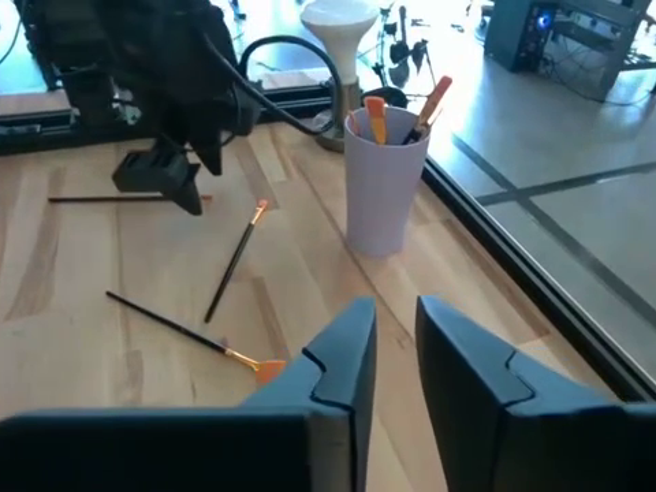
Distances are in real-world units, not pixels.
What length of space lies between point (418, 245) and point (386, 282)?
0.068 metres

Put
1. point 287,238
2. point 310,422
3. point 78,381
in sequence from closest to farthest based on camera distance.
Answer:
point 310,422 < point 78,381 < point 287,238

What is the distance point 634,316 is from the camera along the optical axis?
1.468 metres

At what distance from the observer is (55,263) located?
433 mm

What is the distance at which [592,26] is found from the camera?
9.528 feet

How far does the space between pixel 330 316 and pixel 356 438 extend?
327mm

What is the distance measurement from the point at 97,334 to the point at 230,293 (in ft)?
0.356

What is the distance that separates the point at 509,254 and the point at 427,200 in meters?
0.128

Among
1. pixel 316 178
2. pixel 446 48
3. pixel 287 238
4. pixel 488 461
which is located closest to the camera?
pixel 488 461

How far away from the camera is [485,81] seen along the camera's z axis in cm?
306.1

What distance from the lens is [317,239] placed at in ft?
1.527

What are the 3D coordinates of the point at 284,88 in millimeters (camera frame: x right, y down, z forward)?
(-66, -250, 707)

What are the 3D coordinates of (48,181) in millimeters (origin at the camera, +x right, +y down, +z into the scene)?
(-320, -75, 533)

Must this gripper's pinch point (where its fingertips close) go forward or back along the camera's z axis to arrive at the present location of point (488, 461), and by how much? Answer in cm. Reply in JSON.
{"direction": "back", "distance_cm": 4.6}

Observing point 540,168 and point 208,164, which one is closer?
point 208,164

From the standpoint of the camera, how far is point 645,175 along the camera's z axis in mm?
2153

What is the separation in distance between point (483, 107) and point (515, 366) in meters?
2.970

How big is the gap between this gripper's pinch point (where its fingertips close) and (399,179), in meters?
0.286

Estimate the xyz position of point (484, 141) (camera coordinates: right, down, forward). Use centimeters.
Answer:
(87.2, -58.1, 239.6)

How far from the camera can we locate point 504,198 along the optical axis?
6.540 feet

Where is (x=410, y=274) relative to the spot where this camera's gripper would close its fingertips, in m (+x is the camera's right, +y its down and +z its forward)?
(0.062, 0.010, 0.321)

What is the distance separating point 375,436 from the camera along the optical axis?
1.017ft

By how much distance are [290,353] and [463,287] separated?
176 mm

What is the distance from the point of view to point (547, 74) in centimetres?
317.6

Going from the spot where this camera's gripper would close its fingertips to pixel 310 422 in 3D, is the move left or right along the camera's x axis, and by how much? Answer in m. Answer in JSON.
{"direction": "left", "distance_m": 0.021}

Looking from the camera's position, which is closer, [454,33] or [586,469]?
[586,469]
